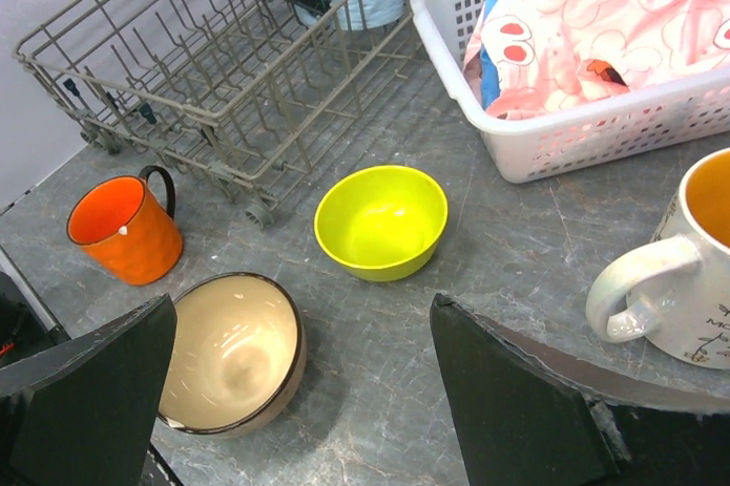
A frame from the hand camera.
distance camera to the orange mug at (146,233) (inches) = 17.5
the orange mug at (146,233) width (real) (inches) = 3.8
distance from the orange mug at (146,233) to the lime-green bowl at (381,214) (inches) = 9.1
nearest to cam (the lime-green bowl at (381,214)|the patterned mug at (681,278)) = patterned mug
